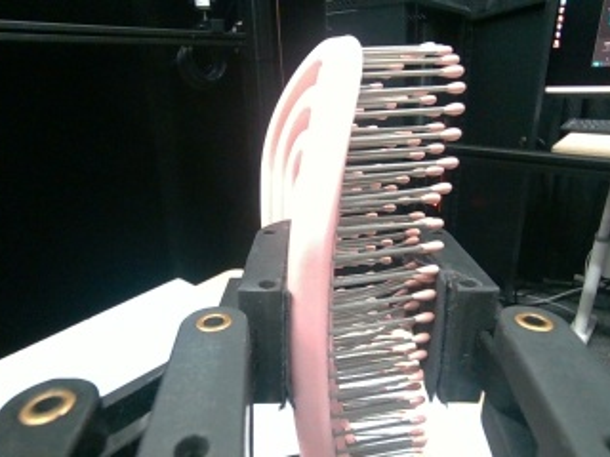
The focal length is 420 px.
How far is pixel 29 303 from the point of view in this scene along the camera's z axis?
1.064 m

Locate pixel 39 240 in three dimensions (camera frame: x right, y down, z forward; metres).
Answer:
(-0.667, 0.031, 1.050)

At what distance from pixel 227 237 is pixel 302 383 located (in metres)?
1.437

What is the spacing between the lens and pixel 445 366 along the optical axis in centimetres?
8.1

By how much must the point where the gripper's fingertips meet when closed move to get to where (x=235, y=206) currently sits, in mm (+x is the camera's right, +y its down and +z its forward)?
(-258, -85, 1372)

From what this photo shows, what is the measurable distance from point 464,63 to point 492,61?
19.1 cm

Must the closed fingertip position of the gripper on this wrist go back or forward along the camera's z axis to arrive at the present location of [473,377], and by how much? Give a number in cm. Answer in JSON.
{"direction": "back", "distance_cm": 3.2}

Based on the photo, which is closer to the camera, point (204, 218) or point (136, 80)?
point (136, 80)

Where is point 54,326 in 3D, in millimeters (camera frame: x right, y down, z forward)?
(-674, 264, 1123)

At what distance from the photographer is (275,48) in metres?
1.318

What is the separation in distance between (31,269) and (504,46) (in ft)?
5.240

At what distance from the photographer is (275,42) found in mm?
1313

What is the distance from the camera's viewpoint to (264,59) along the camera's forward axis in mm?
1296

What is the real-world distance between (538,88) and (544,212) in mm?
582

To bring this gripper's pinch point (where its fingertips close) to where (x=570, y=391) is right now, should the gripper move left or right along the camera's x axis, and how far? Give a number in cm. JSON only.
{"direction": "right", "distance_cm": 2.5}

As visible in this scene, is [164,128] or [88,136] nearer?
[88,136]

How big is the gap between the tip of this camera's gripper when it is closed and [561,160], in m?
0.909

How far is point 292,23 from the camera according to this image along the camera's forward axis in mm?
1316

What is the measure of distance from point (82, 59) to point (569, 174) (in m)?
1.154

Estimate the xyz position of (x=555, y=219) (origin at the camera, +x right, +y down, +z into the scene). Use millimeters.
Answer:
(1025, -35, 1663)

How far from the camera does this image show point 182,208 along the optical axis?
1333 millimetres

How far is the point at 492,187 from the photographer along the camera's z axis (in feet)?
5.303

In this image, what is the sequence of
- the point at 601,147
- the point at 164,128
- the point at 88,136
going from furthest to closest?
the point at 164,128
the point at 88,136
the point at 601,147

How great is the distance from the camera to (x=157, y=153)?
1.234 m

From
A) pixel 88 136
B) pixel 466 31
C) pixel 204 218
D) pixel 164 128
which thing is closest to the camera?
pixel 88 136

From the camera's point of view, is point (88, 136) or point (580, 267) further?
point (580, 267)

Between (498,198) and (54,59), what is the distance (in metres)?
1.491
